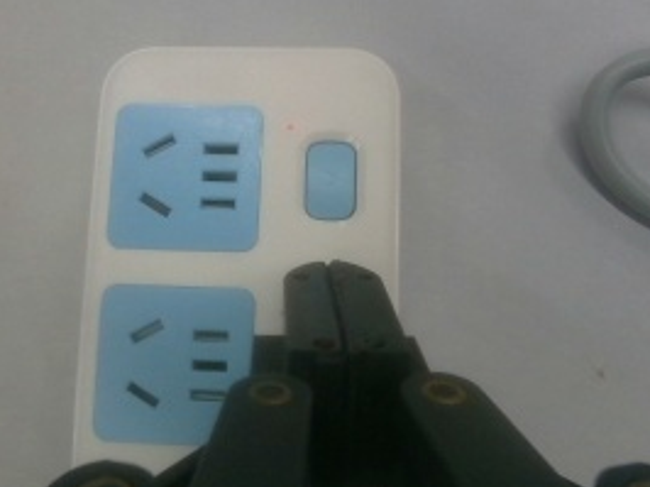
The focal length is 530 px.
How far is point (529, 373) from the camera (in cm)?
14.0
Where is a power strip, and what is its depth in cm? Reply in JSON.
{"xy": [248, 174], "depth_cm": 12.0}
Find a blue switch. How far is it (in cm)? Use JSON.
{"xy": [328, 152], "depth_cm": 12.1}
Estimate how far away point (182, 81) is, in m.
0.124
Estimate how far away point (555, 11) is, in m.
0.152
